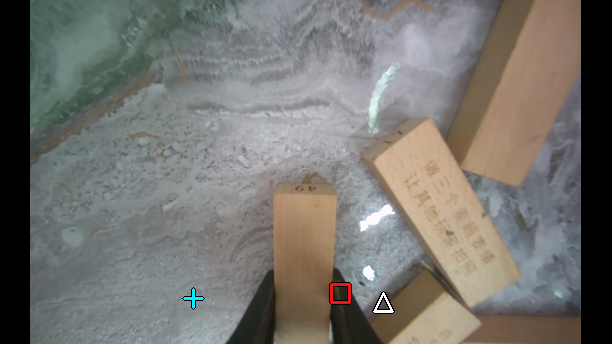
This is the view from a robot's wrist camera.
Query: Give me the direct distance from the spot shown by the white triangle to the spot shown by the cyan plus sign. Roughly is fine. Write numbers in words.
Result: four inches
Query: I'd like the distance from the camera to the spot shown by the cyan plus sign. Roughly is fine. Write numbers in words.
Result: four inches
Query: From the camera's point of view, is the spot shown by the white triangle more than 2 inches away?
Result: yep
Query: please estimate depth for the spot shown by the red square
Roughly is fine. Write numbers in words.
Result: three inches
